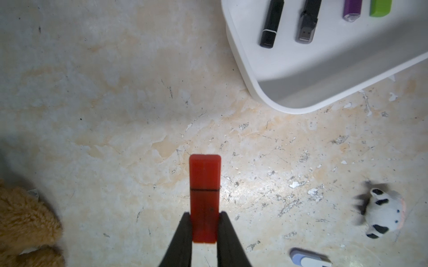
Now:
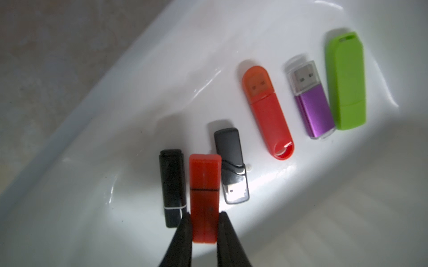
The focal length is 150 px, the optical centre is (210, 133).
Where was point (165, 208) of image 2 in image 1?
[264, 30]
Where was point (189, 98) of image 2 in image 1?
out of view
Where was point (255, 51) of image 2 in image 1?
out of view
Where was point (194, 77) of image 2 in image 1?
out of view
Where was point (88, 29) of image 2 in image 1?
out of view
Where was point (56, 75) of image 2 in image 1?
out of view
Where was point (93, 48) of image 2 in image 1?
out of view
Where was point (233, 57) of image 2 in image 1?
out of view
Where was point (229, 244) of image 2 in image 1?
on the gripper
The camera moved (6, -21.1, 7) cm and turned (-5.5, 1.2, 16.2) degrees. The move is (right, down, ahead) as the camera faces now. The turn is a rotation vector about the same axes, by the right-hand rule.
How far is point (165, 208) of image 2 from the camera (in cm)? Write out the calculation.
Match in image 1: (264, 30)
Lens distortion: small, but non-square pixels can throw off triangulation
Estimated depth ~ 11.4 cm
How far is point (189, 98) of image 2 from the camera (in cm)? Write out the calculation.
Match in image 1: out of view, so can't triangulate
Estimated depth ~ 10.6 cm
